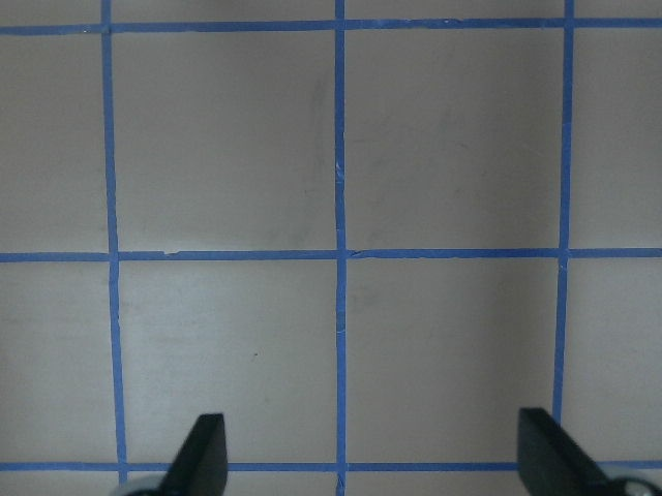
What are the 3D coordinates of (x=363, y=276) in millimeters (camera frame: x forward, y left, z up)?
(520, -33, -31)

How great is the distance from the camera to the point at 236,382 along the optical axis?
0.531 meters

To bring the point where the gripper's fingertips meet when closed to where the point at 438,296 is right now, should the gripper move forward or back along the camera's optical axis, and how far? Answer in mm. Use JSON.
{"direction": "forward", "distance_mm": 361}

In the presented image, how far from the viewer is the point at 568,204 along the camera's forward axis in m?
0.512

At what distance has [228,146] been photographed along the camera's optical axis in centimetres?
51.1

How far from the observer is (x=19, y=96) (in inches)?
20.01

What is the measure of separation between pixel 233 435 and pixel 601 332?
0.420m

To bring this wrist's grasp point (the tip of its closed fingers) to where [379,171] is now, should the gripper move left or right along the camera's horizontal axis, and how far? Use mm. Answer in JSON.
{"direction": "right", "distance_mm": 37}

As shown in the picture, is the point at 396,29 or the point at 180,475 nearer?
the point at 180,475

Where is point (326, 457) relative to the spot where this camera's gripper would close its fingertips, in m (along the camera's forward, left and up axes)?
(0.377, 0.019, -0.176)

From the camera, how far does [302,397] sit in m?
0.532

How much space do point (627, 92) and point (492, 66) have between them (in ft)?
0.474

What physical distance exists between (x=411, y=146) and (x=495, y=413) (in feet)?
1.010

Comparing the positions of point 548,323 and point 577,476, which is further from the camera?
point 548,323

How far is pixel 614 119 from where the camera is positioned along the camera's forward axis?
0.505 metres

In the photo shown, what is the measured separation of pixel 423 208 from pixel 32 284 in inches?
17.05

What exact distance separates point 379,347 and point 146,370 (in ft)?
0.846

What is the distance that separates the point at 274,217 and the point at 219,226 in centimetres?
6.0

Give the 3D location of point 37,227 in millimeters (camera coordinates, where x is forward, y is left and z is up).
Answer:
(519, 320, 22)

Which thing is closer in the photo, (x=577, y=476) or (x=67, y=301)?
(x=577, y=476)

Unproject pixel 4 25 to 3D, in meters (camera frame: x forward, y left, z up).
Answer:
(0.502, 0.347, 0.235)

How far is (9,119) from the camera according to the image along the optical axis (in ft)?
1.674

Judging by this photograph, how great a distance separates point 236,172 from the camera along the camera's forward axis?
51.3 cm

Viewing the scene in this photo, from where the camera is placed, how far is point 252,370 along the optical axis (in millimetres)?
530

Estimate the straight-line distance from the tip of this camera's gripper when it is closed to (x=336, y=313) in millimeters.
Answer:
364
